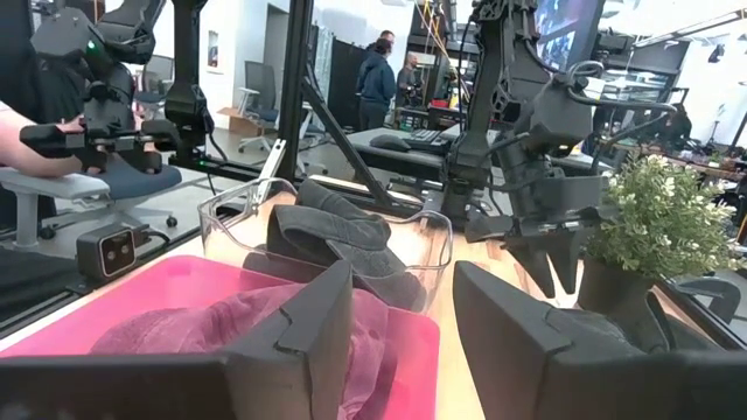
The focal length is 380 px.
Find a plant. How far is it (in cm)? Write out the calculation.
Position in the image: (660, 222)
Endpoints: (655, 280), (695, 173)
Size in pixels = sqrt((695 - 655)^2 + (280 - 173)^2) = 114 px
Physical size ≈ 13.3 cm
Depth = focal length * physical size / size in pixels = 380 * 13.3 / 114 = 44.3 cm
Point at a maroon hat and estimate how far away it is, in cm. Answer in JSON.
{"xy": [235, 321], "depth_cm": 27.7}
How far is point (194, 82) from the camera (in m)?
0.794
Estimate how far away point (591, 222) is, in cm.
41.3
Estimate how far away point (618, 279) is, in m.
0.481
